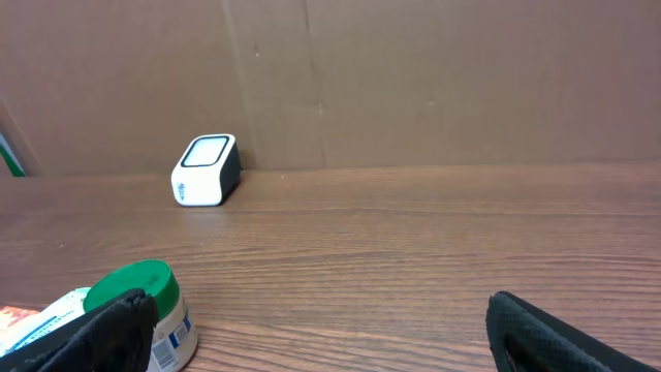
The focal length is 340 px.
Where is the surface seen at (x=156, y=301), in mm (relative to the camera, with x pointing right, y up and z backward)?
(-131, -89, -254)

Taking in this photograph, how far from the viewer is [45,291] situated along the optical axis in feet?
1.344

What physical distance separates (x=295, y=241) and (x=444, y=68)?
0.359m

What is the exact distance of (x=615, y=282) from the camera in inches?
12.59

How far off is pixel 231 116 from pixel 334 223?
0.328 m

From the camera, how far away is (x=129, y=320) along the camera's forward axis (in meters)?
0.084

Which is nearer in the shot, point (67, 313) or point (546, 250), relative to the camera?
point (67, 313)

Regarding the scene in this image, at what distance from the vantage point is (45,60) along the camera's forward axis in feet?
2.293

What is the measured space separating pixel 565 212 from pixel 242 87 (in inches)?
21.70

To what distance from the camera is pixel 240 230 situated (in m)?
0.486

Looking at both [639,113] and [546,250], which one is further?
[639,113]

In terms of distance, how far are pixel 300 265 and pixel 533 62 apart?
0.459 m

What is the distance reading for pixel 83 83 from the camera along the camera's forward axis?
0.703 metres

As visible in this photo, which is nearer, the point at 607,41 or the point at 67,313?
the point at 67,313

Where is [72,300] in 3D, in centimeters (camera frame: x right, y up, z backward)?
(-26.8, -12.2, -35.0)

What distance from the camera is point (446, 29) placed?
51.0cm

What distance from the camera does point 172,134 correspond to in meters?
0.708
